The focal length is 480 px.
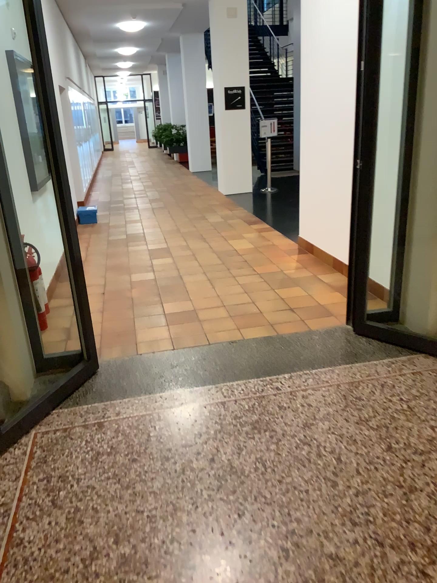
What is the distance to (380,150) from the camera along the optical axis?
3203 mm

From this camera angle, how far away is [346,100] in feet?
13.9

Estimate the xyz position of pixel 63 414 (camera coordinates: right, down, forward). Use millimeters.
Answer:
(-841, 707, 2650)

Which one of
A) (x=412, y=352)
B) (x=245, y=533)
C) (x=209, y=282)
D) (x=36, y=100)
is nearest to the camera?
(x=245, y=533)

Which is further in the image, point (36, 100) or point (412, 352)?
point (412, 352)

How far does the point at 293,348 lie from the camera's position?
10.7ft

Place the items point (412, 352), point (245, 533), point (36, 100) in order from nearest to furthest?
point (245, 533)
point (36, 100)
point (412, 352)

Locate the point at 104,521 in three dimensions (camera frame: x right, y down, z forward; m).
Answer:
(-0.45, 0.94, 1.92)

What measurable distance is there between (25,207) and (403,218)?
2.99 m

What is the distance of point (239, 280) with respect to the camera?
4602 mm

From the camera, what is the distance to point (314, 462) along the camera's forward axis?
219cm

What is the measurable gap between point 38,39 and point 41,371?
193 cm

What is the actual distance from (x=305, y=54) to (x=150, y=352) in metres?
3.43

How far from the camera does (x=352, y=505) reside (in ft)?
6.36

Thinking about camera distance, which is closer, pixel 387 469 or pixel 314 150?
pixel 387 469

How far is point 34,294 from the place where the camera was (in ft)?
9.92

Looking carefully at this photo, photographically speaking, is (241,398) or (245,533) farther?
(241,398)

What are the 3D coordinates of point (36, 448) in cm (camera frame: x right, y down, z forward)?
(-89, 80, 238)

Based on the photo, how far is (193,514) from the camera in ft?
6.36

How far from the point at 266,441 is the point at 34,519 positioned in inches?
41.9

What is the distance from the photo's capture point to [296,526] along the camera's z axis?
186cm

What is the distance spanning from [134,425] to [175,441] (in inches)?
10.6

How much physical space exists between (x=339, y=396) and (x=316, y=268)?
2.26 metres
